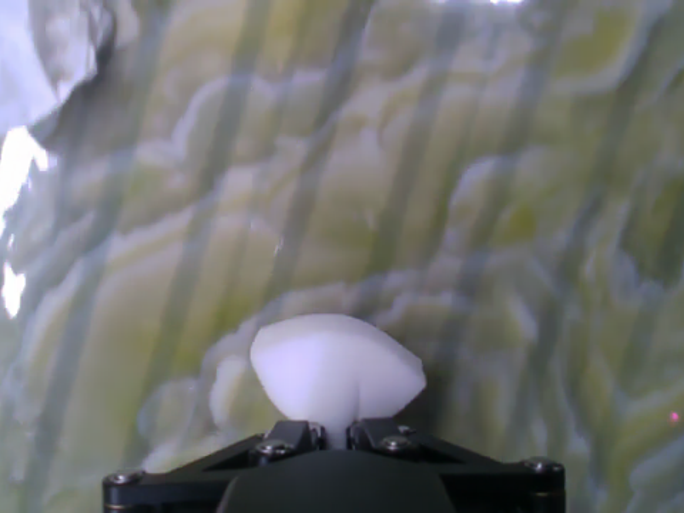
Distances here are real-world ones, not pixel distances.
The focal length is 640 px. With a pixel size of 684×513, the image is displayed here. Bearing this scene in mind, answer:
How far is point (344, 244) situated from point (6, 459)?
17.9 centimetres

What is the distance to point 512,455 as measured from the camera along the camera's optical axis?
29.0cm

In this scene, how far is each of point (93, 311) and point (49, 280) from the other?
0.023 m

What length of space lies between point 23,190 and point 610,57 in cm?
25.7

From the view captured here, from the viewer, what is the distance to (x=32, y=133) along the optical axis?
0.277 m

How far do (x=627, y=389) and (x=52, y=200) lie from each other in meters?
0.266

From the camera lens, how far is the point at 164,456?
29.1 cm

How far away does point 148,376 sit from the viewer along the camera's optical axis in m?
0.288

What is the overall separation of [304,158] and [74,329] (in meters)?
0.126

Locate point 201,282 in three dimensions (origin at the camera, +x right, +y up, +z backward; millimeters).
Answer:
(-62, -12, -283)

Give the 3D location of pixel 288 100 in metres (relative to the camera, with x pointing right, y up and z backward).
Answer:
(-0.023, 0.067, -0.275)

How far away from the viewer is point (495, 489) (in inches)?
4.68

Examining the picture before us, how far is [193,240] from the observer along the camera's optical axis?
28.2 cm

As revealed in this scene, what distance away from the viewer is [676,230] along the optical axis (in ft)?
0.919

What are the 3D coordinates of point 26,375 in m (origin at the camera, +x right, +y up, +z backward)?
(-0.140, -0.053, -0.288)

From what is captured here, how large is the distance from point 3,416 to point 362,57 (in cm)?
22.3

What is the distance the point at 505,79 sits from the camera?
0.898 feet

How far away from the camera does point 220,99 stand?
0.275 meters
